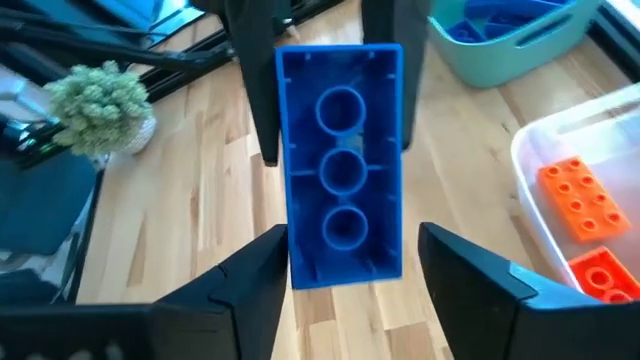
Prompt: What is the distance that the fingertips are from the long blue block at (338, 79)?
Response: The gap is 5.1 cm.

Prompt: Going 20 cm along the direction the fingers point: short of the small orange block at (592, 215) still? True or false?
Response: False.

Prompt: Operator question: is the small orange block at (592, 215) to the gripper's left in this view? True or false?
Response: False.

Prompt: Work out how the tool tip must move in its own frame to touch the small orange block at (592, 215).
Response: It's 19.0 cm to the right, 5.4 cm down and 12.3 cm forward.

